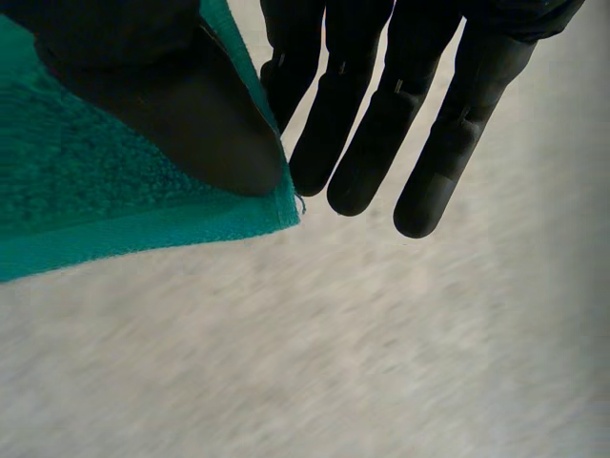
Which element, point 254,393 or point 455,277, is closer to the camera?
point 254,393

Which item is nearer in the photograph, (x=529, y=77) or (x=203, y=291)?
(x=203, y=291)

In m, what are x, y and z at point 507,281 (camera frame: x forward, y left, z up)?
(0.856, -0.472, -0.126)

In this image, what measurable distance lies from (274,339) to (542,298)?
71.0 centimetres

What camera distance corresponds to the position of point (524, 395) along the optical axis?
0.897m

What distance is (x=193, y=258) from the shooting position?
0.543 metres

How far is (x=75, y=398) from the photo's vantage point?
48.1 cm

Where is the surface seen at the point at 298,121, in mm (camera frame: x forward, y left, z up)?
(611, 5, 169)

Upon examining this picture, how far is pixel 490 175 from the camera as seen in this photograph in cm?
82.0

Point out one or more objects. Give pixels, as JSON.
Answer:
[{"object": "green towel", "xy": [87, 199]}]

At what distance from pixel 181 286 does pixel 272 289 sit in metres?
0.140

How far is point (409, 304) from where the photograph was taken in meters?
0.726

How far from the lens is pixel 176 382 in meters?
0.536

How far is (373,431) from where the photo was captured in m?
0.696

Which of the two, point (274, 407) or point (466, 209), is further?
point (466, 209)

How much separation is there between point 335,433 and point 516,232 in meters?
0.597

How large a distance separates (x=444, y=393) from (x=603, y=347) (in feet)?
2.037

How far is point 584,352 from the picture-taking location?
3.317 feet
